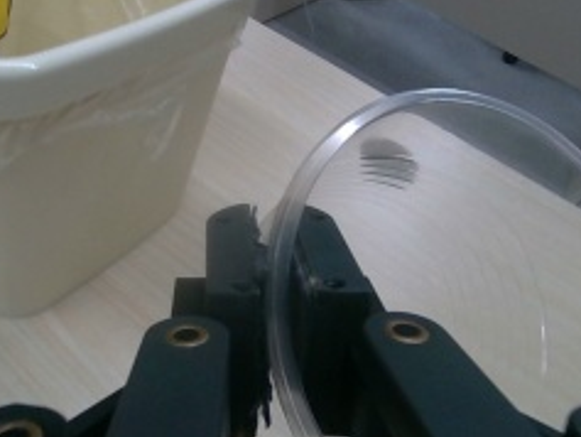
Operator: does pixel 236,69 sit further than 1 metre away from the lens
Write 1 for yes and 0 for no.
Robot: 0
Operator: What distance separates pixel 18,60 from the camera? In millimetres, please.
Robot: 144 millimetres.
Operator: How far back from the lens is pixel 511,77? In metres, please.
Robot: Pixel 511,77 sits about 2.078 metres away.
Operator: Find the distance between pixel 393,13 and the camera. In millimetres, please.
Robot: About 2164 millimetres from the camera.
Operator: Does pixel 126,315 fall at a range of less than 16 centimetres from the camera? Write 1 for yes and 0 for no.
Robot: 0
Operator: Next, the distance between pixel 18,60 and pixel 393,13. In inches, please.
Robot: It's about 87.1 inches.
